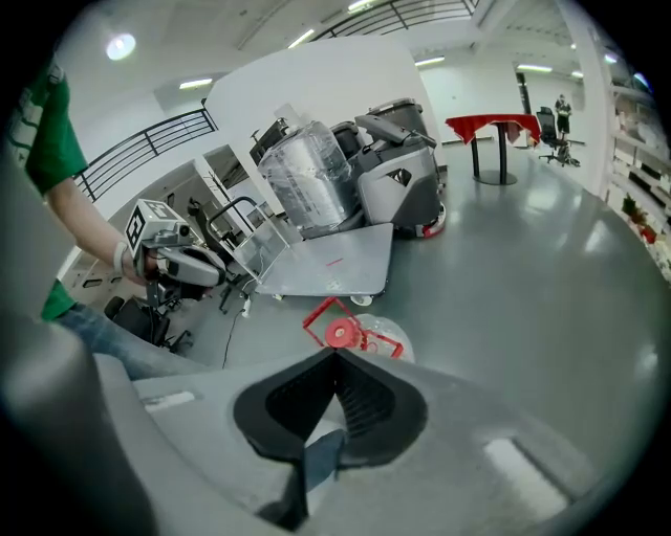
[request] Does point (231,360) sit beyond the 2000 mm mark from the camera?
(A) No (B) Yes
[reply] (A)
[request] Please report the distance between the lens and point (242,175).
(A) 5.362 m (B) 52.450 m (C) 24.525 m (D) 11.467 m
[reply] (A)
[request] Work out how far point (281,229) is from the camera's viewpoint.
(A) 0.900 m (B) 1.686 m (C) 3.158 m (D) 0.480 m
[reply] (C)
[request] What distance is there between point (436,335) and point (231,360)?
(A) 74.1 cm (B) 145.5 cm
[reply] (B)
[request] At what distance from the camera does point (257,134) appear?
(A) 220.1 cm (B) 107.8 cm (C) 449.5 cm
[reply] (A)
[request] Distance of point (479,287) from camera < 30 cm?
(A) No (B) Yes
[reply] (A)
